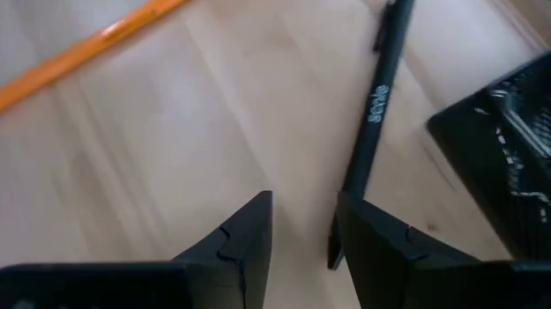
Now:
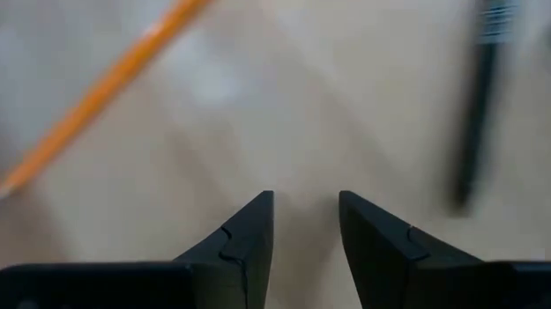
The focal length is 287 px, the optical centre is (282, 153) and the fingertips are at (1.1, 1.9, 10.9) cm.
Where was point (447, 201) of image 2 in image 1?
[324, 252]
